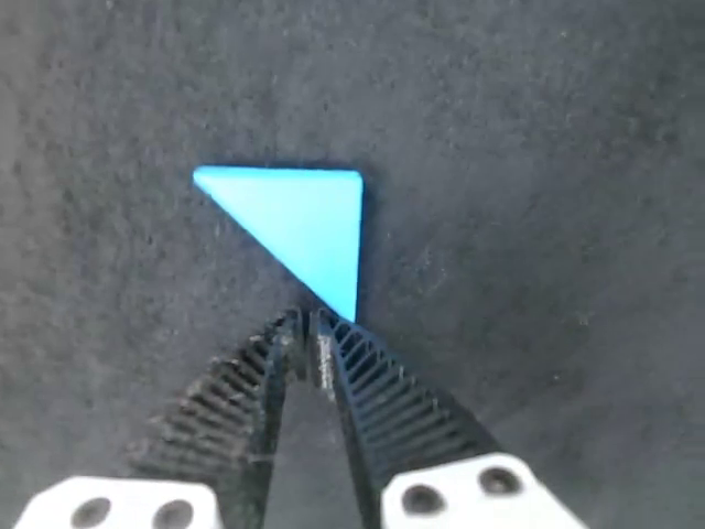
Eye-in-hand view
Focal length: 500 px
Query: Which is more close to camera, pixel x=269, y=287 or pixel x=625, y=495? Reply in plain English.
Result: Pixel x=269, y=287 is closer.
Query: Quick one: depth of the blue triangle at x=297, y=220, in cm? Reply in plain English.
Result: Depth: 11.1 cm.
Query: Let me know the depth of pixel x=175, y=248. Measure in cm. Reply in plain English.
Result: It's about 11.4 cm away.
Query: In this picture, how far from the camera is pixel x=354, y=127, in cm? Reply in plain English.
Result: Roughly 10.8 cm.
